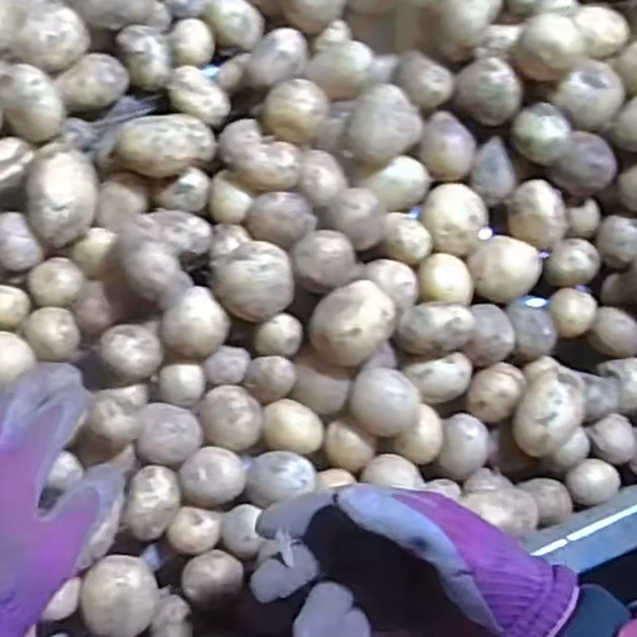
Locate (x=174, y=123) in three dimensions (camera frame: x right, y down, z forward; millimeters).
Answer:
(-92, -123, 491)

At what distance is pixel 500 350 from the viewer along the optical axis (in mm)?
533

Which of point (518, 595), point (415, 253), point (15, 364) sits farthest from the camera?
point (415, 253)

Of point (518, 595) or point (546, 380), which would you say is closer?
point (518, 595)

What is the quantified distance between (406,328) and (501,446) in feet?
0.374

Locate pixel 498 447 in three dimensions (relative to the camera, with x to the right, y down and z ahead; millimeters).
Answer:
(125, 90, 542)

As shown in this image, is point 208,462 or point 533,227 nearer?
point 208,462

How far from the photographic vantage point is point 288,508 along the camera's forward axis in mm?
404

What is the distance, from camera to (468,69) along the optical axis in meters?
0.533

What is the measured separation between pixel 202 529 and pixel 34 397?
0.455 feet

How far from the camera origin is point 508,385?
534 mm

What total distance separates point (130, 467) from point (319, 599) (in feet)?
0.541

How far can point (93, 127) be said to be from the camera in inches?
21.13

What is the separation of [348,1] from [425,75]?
0.076 m

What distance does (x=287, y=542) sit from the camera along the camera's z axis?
0.403 m

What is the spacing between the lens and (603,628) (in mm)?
370

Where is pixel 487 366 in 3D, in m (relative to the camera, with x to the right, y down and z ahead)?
(0.117, 0.034, 0.543)

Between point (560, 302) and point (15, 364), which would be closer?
point (15, 364)

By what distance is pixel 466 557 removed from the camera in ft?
1.235

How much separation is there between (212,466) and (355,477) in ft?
0.325

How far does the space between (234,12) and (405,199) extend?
0.175 meters

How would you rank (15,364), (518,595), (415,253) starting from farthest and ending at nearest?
(415,253) > (15,364) > (518,595)

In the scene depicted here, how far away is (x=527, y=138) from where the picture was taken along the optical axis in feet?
1.735
